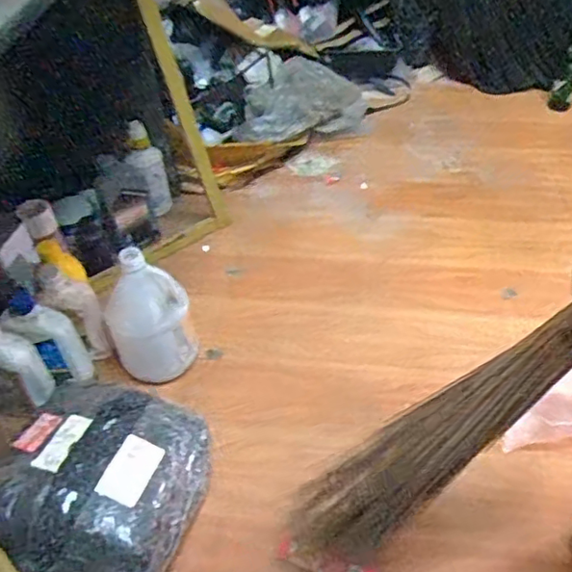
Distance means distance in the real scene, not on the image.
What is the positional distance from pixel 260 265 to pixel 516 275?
546 millimetres

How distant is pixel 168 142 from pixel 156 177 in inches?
3.24

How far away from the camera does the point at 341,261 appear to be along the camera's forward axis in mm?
1296

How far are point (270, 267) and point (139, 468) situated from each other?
577 millimetres

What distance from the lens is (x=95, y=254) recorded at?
3.832 ft

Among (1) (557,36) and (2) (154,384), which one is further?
(1) (557,36)

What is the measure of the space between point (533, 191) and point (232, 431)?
3.048 ft

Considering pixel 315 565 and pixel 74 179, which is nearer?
pixel 315 565

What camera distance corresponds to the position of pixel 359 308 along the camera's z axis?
47.76 inches

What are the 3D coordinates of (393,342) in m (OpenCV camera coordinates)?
(0.212, 0.111, 1.168)

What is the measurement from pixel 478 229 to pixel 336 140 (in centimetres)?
43.4

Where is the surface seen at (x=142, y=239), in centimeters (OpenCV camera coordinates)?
(-30.5, -9.9, 125.1)

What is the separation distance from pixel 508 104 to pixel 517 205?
466 millimetres

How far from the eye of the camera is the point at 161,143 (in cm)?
127.8

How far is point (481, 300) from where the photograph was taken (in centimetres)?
122.4

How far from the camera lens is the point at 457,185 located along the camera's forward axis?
1.45 meters

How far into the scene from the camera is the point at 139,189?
1.24 meters

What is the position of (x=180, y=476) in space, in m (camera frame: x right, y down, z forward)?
(-0.154, 0.277, 0.861)

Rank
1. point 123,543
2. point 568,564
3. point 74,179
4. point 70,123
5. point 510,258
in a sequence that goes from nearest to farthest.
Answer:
1. point 123,543
2. point 568,564
3. point 70,123
4. point 74,179
5. point 510,258

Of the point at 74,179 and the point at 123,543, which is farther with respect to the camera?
the point at 74,179

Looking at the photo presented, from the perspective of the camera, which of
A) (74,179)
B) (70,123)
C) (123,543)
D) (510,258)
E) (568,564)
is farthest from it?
(510,258)

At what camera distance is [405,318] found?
120.6 cm

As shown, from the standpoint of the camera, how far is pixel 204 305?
46.59 inches
